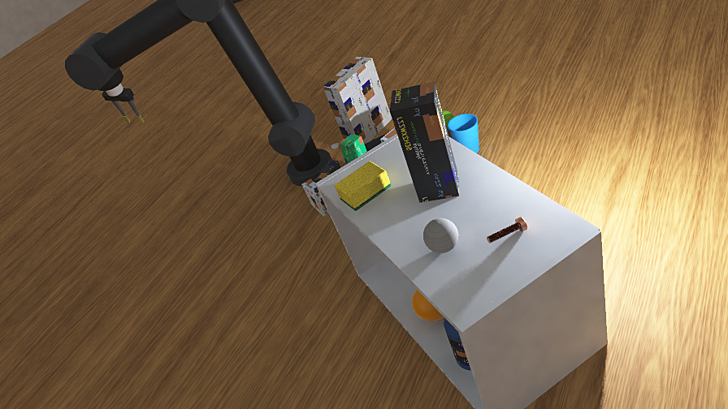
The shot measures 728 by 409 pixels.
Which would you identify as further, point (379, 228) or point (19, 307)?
point (19, 307)

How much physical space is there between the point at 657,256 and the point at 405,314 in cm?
52.4

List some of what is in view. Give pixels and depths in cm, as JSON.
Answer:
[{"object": "box", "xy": [425, 141], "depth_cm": 95.8}, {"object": "ball", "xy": [440, 235], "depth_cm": 90.5}, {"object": "bolt", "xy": [509, 230], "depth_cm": 91.6}]

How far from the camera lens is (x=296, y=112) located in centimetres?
162.1

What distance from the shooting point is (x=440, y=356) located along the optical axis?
1132 millimetres

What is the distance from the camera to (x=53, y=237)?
6.357 feet

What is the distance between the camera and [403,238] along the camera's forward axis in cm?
99.6

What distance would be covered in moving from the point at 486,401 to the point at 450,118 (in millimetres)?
924

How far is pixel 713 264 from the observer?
1113 millimetres

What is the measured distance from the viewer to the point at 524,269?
0.87 meters

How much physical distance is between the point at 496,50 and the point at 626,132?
64.3cm

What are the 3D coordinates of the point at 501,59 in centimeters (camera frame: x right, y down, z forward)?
(45.6, -48.0, 191.0)

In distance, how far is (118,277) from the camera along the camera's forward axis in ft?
5.46

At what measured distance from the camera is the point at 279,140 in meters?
1.62

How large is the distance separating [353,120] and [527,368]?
0.96m

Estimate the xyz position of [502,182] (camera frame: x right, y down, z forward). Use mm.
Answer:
(246, -38, 1023)

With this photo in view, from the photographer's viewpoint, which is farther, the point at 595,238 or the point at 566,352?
the point at 566,352

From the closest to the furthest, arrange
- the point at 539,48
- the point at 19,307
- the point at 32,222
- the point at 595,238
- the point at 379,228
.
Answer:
the point at 595,238
the point at 379,228
the point at 19,307
the point at 539,48
the point at 32,222
